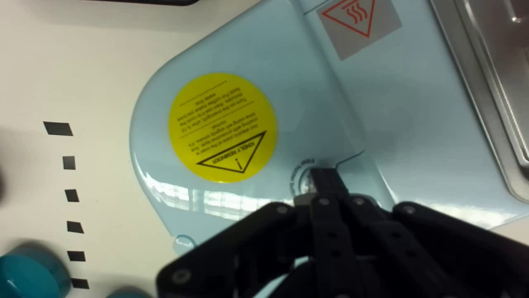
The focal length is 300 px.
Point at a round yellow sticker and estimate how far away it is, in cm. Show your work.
Position in the image: (223, 127)
Endpoints: (168, 127), (277, 127)
Apparent span = 277 - 168 = 109 px
True span ≈ 6.7 cm
Distance = focal length * true span / apparent span = 300 * 6.7 / 109 = 18.4 cm
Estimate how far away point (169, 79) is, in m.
0.178
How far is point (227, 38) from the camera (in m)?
0.164
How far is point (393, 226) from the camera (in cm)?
10.3
